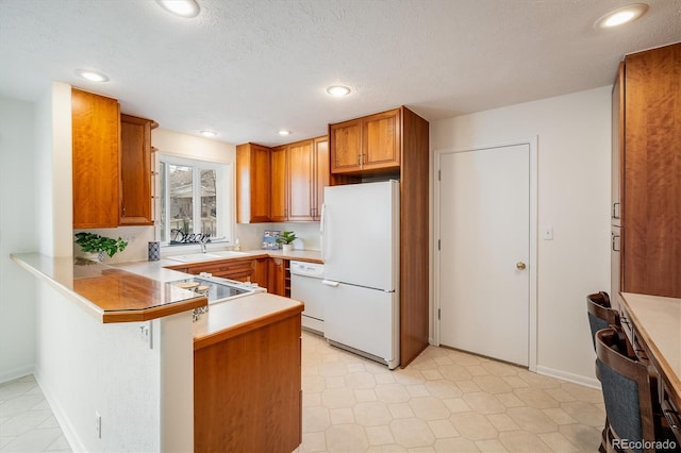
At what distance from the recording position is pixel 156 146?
338 centimetres

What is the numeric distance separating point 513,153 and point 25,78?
3.89m

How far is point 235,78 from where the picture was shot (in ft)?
6.98

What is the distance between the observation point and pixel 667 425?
1.20m

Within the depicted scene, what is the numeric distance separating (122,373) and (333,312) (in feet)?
6.56

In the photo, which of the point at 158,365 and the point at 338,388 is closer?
the point at 158,365

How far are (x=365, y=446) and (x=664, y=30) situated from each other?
2.87m

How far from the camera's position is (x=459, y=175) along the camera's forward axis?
2998 mm

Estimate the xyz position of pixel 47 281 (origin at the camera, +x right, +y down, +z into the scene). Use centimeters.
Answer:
(-155, 29, 156)

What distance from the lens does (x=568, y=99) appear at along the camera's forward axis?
2.44 m

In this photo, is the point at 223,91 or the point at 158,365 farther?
the point at 223,91

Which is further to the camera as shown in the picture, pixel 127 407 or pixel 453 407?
pixel 453 407

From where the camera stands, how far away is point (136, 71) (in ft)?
6.63

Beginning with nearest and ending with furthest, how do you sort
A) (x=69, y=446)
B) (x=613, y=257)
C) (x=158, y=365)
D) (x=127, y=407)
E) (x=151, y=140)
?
(x=158, y=365) < (x=127, y=407) < (x=69, y=446) < (x=613, y=257) < (x=151, y=140)

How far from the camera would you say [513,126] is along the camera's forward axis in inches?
106

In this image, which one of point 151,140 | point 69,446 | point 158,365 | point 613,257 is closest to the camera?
point 158,365

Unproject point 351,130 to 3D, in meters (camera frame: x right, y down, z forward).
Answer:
(0.11, -0.99, 3.03)

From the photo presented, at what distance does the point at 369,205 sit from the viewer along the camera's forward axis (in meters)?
2.77

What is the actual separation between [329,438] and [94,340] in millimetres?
1450

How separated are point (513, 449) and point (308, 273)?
2.36 metres

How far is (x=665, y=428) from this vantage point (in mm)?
1185

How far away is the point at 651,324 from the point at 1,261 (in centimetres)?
438

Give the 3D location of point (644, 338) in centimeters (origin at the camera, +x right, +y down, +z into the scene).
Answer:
(127, 47, 124)
